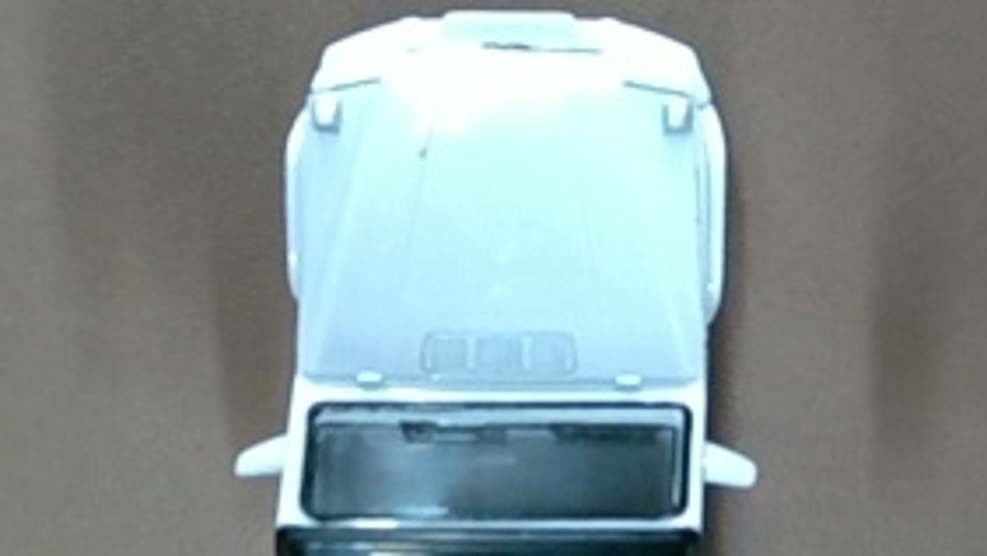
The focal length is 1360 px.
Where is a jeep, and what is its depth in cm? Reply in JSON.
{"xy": [498, 515], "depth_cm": 13.8}
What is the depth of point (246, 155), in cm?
17.8
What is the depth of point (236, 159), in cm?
17.8
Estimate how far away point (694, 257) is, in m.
0.15
